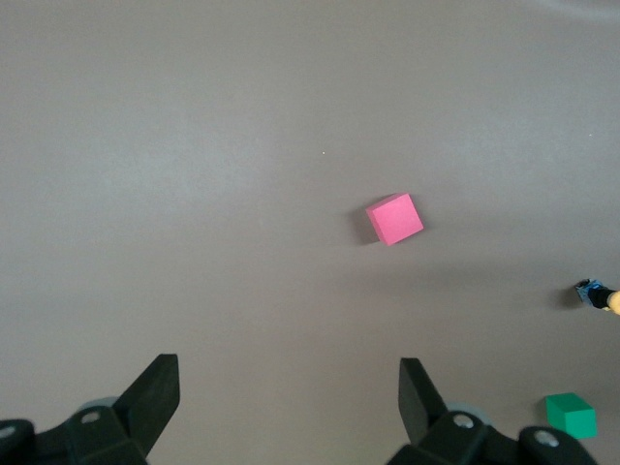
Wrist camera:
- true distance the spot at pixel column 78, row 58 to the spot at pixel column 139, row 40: 10.0 centimetres
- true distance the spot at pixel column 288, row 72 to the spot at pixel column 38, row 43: 38.7 centimetres
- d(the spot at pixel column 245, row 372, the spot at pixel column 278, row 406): 8.4 centimetres
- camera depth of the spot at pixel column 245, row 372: 64.5 centimetres
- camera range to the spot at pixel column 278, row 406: 65.4 centimetres
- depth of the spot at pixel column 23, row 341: 63.4 centimetres
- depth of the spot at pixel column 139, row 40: 57.7 centimetres
